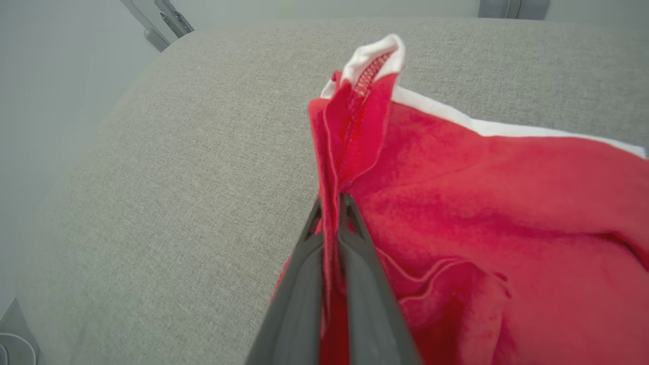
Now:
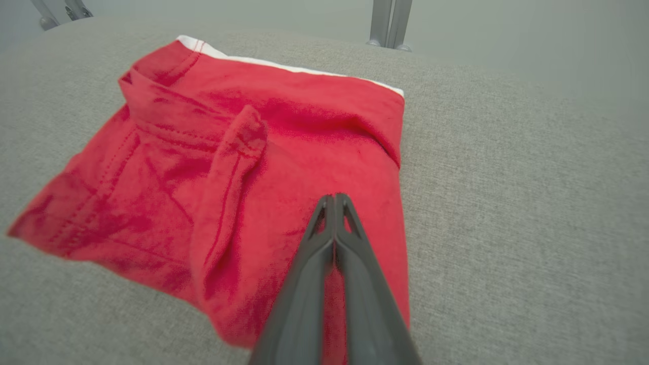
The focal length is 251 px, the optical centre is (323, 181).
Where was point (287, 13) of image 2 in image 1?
out of view
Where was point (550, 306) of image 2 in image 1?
out of view
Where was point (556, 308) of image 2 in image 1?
out of view
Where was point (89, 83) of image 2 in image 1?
[218, 130]
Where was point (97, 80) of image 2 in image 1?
[223, 126]
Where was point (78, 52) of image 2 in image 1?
[196, 89]
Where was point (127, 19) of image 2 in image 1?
[227, 36]
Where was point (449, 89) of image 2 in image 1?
out of view
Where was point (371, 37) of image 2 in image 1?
out of view
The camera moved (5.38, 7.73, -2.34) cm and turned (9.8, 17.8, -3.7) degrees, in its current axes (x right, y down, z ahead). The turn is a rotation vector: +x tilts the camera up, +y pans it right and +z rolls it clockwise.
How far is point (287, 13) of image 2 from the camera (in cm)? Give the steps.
Match in image 1: out of view, so can't triangulate
Estimated depth ≈ 58.0 cm
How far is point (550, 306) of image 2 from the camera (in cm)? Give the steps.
Match in image 1: out of view, so can't triangulate
Estimated depth ≈ 11.8 cm
